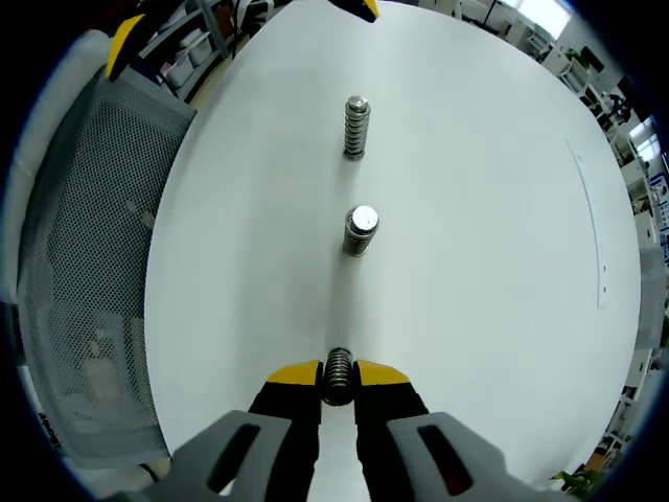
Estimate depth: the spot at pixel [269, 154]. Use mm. Approx. 167 millimetres.
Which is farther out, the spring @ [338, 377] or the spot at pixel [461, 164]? The spot at pixel [461, 164].
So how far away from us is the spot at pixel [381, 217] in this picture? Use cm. Approx. 15.8 centimetres.
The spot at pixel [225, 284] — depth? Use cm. Approx. 15.1 centimetres.
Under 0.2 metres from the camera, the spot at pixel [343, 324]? Yes.
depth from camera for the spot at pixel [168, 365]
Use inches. Approx. 5.5 inches.
